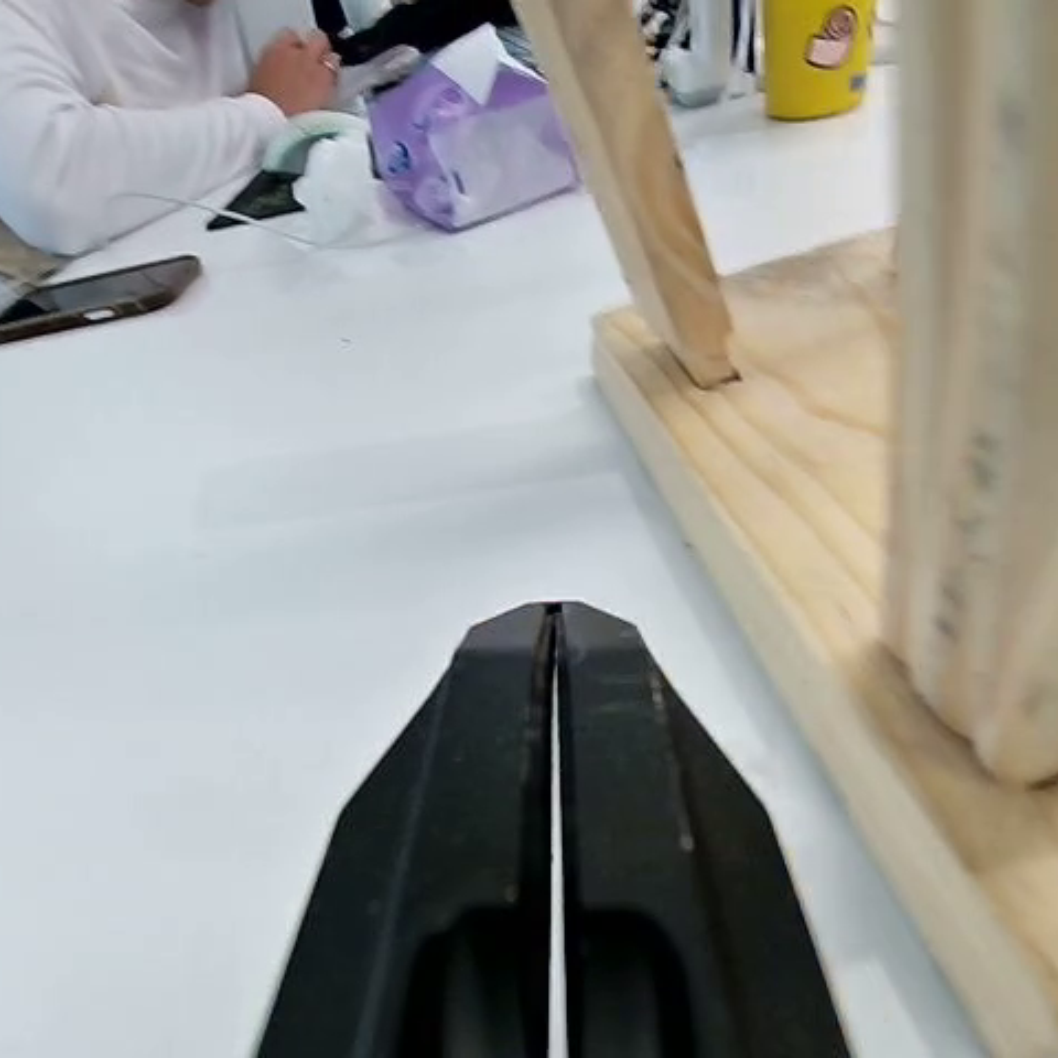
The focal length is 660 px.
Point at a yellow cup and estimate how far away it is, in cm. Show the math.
Pixel: (818, 38)
Edge pixels: (765, 59), (869, 59)
Size in the image = 869 - 765 = 104 px
Actual size ≈ 6.6 cm
Depth = focal length * actual size / size in the image = 660 * 6.6 / 104 = 41.9 cm
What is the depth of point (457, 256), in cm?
41.2
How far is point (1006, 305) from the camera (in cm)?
7.2
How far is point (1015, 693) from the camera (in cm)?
9.5
